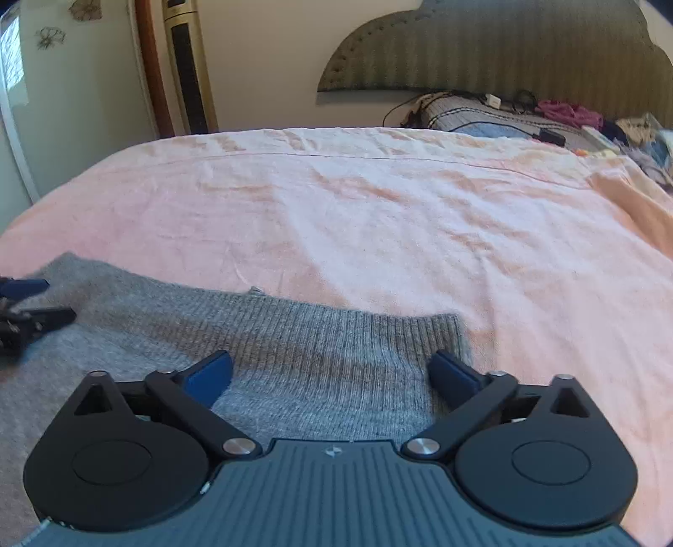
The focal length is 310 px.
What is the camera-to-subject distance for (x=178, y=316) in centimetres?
15.0

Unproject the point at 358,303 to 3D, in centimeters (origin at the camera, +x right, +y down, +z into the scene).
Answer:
(1.4, 1.1, 17.9)

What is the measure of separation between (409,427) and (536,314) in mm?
109

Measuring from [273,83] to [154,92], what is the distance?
0.591 meters

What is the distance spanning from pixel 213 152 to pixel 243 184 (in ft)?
0.593

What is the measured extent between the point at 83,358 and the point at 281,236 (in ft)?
0.552

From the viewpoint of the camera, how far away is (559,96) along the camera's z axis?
0.839m

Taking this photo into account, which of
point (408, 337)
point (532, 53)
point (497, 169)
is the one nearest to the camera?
point (408, 337)

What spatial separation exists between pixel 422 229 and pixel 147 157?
54.4 centimetres

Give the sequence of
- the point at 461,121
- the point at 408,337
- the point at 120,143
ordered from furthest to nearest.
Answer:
the point at 120,143 → the point at 461,121 → the point at 408,337

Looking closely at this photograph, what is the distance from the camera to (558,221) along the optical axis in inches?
9.02

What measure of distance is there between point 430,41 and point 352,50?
292 mm

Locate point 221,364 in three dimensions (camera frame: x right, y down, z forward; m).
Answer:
(-0.045, 0.032, 0.118)

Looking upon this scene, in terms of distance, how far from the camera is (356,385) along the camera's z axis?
0.121 metres

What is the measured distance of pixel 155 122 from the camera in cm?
116.2

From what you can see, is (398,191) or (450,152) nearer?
(398,191)

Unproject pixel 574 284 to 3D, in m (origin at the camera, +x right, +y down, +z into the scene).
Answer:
(0.164, 0.001, 0.169)

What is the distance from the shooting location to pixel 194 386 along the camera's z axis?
97mm

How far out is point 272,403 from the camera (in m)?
0.118

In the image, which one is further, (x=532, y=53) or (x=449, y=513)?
(x=532, y=53)

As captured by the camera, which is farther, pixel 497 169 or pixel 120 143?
pixel 120 143

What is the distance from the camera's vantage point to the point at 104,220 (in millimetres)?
311

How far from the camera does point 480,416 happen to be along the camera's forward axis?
0.216 ft
